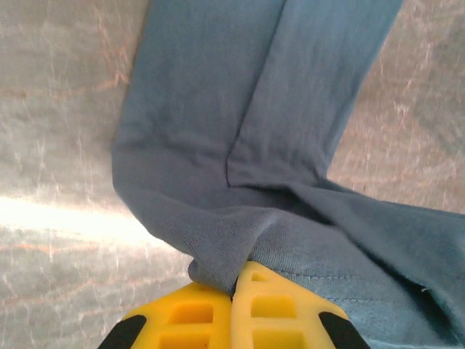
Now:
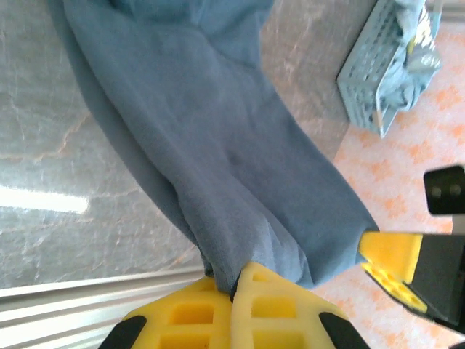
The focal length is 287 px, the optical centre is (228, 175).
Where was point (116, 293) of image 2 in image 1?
out of view
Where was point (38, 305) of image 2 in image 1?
out of view
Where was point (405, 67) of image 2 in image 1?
out of view
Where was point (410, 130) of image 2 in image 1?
out of view
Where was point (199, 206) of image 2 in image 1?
moved
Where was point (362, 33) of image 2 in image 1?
out of view
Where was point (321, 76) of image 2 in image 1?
[451, 110]
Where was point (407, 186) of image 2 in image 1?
out of view
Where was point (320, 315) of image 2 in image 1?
on the gripper
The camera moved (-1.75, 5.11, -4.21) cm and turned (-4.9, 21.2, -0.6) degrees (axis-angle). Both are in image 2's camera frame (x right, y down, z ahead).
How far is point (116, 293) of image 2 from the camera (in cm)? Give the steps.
In image 1: out of view, so can't triangulate
Depth: about 33.7 cm
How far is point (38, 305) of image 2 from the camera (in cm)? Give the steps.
In image 1: out of view, so can't triangulate
Depth: about 26.9 cm
